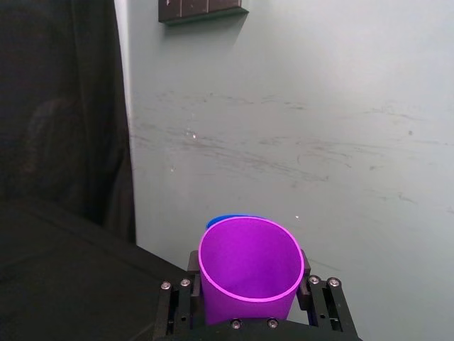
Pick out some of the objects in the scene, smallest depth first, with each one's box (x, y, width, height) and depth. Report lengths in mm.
black cloth: [0, 200, 186, 141]; 428 mm
black cloth: [0, 0, 135, 242]; 789 mm

